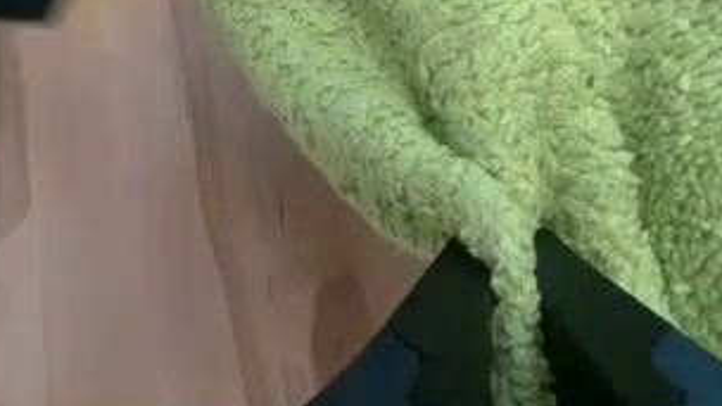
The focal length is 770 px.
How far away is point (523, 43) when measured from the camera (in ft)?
0.355

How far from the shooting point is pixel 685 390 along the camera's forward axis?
0.062m

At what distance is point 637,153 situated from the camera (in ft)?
0.348

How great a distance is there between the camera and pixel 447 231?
0.103 m

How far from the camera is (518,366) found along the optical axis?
86mm

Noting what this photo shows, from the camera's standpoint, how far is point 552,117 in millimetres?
107

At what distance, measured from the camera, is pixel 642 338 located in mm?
72

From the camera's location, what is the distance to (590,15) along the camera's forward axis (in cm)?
11.2
